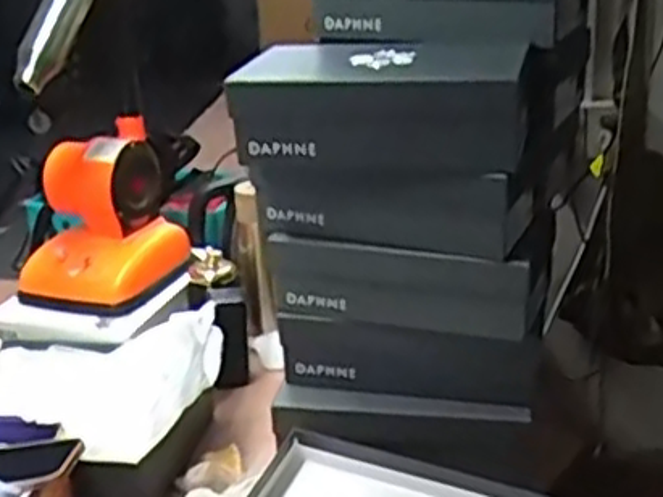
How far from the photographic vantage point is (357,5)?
1.054m

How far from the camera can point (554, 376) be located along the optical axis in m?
1.437

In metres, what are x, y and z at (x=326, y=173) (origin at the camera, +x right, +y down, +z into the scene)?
(-0.005, -0.076, 0.964)

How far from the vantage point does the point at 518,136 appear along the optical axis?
89.2 cm

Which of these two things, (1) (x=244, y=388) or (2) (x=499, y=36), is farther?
(1) (x=244, y=388)

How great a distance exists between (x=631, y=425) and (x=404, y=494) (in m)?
0.678

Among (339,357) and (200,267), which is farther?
(200,267)

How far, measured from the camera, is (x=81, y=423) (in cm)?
103.9

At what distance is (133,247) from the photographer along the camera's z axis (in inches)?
51.33

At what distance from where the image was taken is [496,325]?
3.238 ft

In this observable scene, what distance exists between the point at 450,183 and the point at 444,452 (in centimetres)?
34.2

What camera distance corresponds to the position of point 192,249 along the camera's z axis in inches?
53.83

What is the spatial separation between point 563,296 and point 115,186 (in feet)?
2.295

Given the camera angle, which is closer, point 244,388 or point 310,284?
point 310,284

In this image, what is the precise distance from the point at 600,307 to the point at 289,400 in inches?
20.81

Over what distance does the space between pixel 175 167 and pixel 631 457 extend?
0.876 m

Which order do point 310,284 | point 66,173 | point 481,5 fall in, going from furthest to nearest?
point 66,173
point 310,284
point 481,5

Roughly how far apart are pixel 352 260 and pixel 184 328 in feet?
0.665

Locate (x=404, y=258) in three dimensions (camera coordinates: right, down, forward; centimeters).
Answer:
(7.7, 1.1, 99.6)

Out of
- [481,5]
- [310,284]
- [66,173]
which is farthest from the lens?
[66,173]

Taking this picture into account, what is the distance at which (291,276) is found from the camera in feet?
3.550

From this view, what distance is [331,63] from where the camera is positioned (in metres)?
0.978

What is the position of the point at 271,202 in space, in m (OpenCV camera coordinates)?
(-0.065, -0.050, 1.035)
